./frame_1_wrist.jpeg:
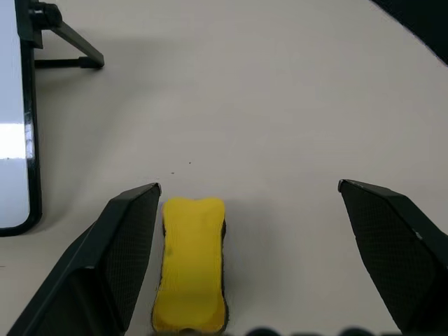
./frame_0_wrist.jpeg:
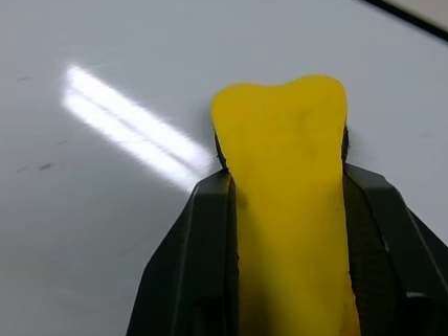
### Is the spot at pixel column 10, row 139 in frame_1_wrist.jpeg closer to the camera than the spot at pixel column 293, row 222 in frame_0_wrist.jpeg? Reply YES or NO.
NO

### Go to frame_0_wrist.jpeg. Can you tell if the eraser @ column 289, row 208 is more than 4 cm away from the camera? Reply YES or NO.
YES

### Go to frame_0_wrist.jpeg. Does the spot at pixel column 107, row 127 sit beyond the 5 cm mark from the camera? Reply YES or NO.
YES

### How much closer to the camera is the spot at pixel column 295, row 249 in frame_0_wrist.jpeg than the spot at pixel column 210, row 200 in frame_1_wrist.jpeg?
7.1 cm

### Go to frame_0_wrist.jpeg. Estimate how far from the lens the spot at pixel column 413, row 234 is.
7.0 cm

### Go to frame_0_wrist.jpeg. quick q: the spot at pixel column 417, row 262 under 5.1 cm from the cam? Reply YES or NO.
NO

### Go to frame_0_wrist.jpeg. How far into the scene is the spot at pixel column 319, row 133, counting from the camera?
10.0 cm

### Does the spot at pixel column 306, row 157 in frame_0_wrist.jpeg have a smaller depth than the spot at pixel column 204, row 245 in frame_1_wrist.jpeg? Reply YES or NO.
YES

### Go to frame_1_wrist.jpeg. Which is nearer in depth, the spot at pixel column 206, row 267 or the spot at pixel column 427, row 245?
The spot at pixel column 427, row 245

